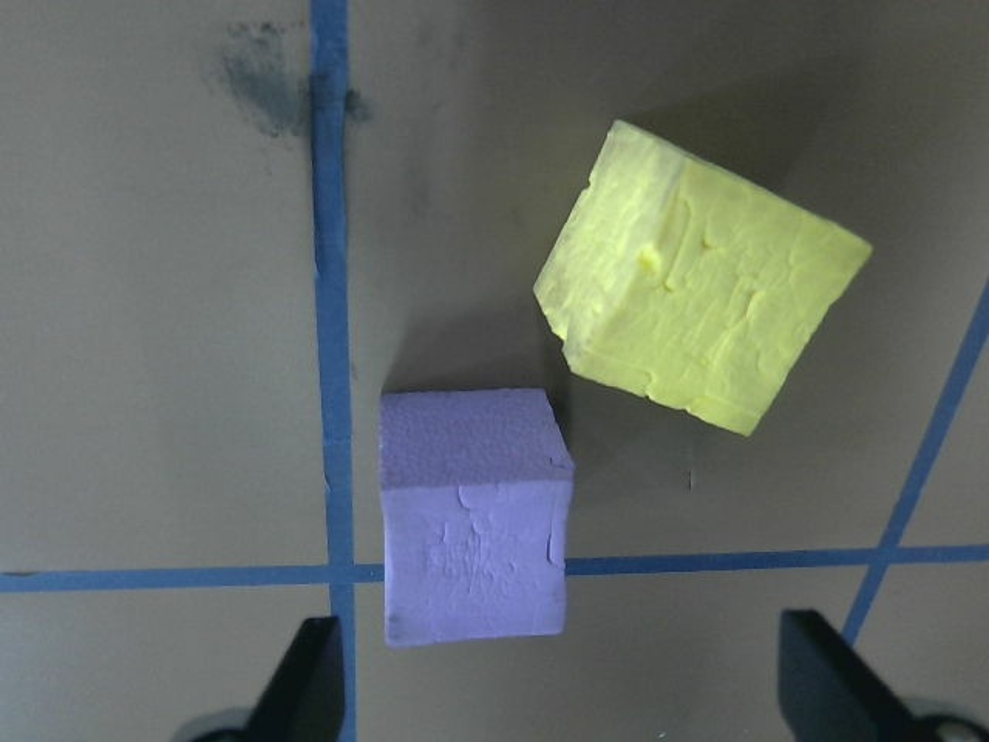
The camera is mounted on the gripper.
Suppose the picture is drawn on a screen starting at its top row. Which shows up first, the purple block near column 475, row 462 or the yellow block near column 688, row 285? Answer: The yellow block
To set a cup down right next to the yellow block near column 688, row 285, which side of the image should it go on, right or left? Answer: Right
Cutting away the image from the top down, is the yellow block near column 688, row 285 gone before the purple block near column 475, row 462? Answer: Yes
